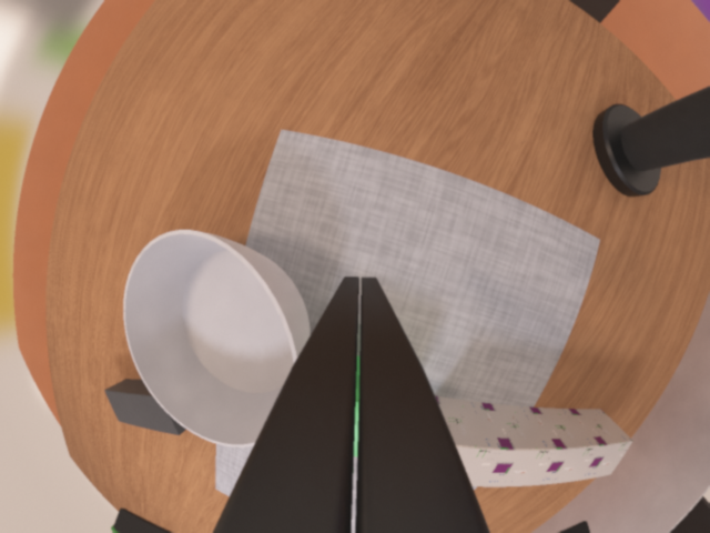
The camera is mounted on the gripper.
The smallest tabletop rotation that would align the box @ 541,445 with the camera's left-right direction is 11 degrees.
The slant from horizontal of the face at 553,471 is 0 degrees.
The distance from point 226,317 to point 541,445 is 0.283 meters.
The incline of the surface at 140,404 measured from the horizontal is 0 degrees.
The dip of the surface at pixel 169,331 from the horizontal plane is 76 degrees.
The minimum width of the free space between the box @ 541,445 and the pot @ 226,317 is 0.100 meters.
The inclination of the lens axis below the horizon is 80 degrees.
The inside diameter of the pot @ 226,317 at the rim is 0.163 meters.
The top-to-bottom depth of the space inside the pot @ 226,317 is 0.065 meters.
